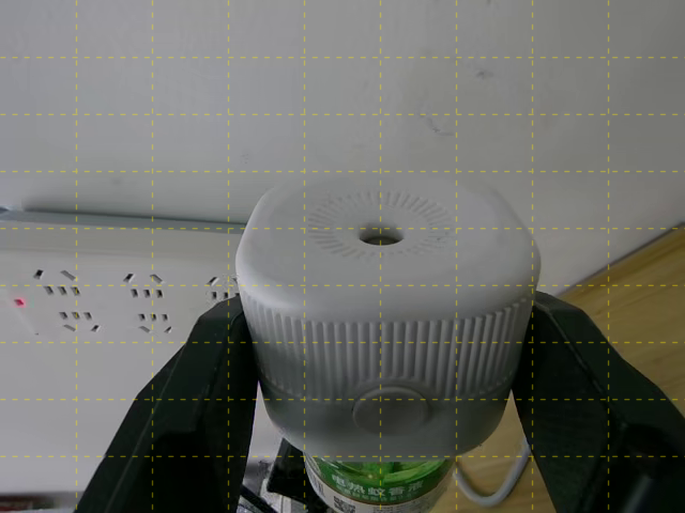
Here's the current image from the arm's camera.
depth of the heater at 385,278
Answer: 68 mm
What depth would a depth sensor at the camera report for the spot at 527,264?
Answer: 71 mm
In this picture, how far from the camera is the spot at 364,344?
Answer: 66 mm
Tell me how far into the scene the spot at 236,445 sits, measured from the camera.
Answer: 73 mm
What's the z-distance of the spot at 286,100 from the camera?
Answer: 170 mm
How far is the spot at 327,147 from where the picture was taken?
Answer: 190 mm
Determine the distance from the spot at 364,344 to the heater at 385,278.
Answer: 11 mm
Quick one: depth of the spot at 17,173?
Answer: 186 mm
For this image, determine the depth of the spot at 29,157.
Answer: 180 mm
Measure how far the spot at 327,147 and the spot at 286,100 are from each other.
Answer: 29 mm
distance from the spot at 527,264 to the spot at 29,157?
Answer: 207 mm
